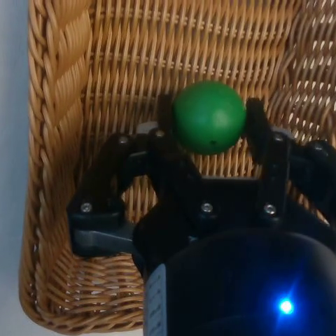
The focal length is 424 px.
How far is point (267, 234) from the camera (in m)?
0.120
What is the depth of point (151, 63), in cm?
26.6
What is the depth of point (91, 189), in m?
0.161
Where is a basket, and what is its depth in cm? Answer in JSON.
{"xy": [58, 139], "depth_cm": 23.3}
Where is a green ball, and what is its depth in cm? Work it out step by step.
Position in the image: (209, 116)
Opposite edges: (204, 81), (215, 153)
Size in pixels = sqrt((215 - 204)^2 + (153 - 81)^2) = 73 px
Actual size ≈ 3.8 cm
Depth = focal length * actual size / size in pixels = 424 * 3.8 / 73 = 22.1 cm
